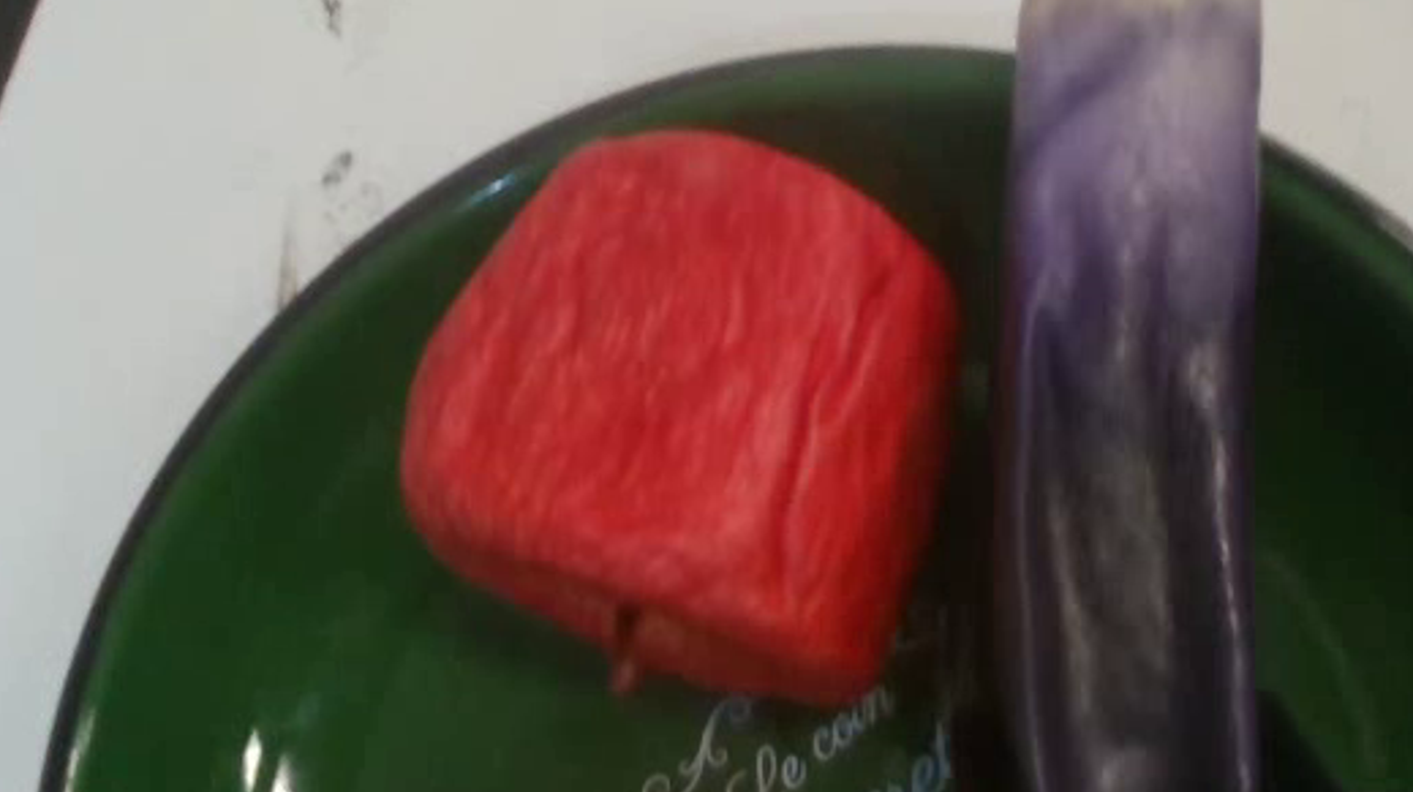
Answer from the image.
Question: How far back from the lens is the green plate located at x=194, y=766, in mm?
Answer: 255 millimeters

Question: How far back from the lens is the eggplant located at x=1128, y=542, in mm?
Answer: 160 millimeters

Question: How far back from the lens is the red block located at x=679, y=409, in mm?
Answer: 197 millimeters

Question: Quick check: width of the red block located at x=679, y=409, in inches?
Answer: 2.7 inches

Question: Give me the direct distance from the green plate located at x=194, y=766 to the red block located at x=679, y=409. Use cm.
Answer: 11.1 centimeters

